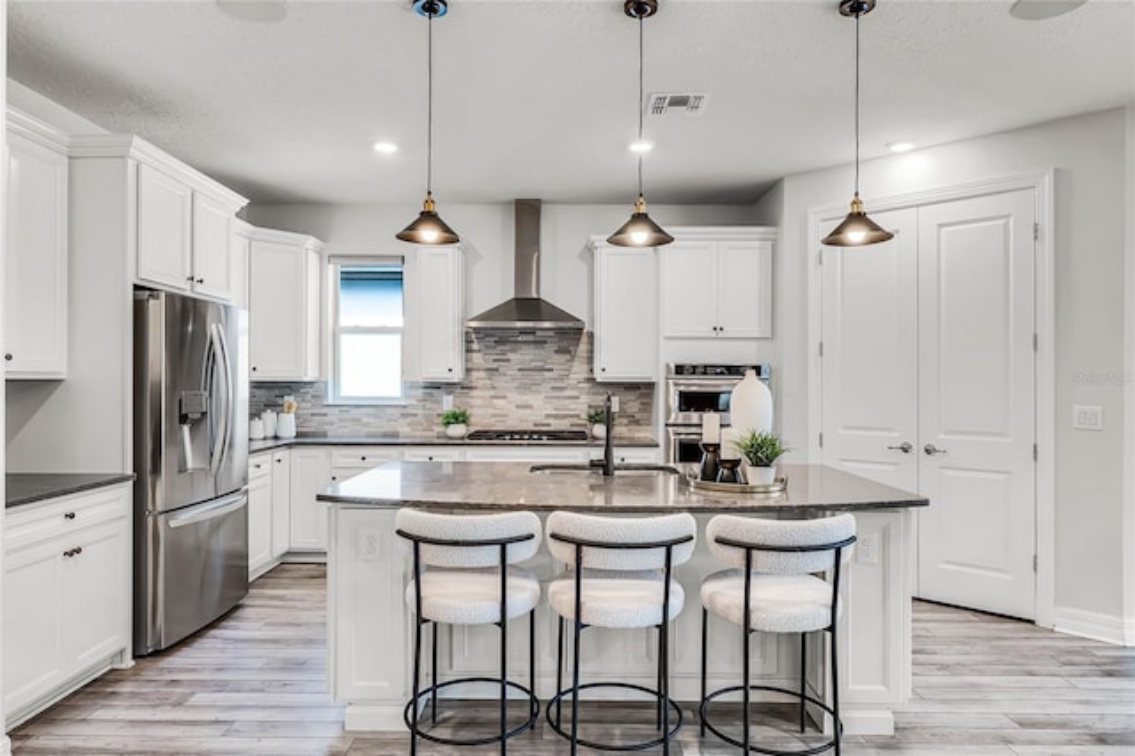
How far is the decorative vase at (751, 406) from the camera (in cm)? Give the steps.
Endpoints: (751, 369), (751, 433)
Physical size ≈ 26.8 cm
Size in pixels = 433 - 369 = 64 px
Focal length ≈ 690 px
Distance from the camera = focal length × physical size / size in pixels = 690 × 26.8 / 64 = 288.9 cm
